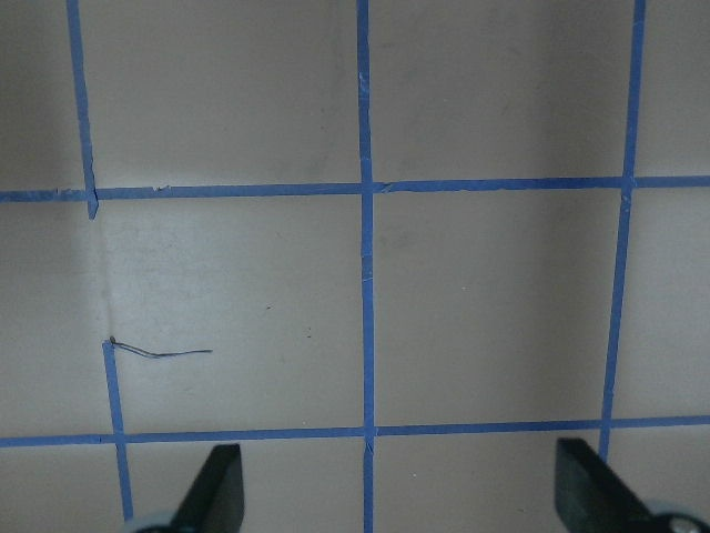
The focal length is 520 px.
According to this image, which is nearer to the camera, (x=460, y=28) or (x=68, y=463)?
(x=460, y=28)

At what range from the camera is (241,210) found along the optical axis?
1.533 ft

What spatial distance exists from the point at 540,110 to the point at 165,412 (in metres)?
0.45

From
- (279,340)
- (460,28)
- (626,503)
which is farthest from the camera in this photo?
(279,340)

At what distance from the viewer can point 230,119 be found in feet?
1.48

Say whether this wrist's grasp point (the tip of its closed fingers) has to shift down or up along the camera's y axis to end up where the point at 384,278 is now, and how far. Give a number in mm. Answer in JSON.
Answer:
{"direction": "up", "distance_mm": 47}

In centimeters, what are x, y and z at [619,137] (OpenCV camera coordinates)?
(23.5, -11.6, 46.2)

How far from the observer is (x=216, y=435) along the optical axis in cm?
51.2

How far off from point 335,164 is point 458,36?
152mm

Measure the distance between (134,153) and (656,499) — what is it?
0.62 metres

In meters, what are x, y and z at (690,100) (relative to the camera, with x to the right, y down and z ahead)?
(0.297, -0.148, 0.457)

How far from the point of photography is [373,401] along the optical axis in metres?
0.51

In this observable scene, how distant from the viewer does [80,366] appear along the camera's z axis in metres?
0.49

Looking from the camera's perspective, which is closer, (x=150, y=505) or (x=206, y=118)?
(x=206, y=118)

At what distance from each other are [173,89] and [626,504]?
44.7cm

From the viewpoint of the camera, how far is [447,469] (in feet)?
1.72

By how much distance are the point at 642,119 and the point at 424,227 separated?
21.6 cm

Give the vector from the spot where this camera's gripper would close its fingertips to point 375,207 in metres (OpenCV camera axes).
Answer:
(0.005, -0.112, 0.309)

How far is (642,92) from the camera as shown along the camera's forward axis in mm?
454

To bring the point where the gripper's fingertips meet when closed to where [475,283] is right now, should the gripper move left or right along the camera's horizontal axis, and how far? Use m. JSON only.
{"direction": "right", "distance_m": 0.099}

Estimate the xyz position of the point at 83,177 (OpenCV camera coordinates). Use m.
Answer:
(-0.243, -0.079, 0.458)

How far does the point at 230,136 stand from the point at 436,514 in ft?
1.40

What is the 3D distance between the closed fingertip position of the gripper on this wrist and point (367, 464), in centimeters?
38.9

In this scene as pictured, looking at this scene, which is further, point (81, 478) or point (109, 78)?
point (81, 478)

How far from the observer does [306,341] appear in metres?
0.49

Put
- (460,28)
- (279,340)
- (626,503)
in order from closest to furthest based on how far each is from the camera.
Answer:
1. (626,503)
2. (460,28)
3. (279,340)

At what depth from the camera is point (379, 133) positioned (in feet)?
1.50
